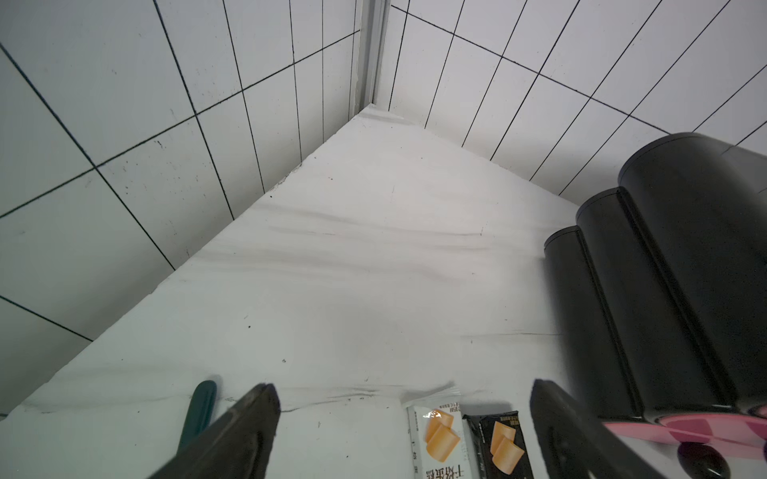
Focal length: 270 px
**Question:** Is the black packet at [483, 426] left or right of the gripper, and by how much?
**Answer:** 3.1 inches to the right.

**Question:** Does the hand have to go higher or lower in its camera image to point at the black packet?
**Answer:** Down.

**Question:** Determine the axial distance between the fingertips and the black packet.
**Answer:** 3.1 inches.

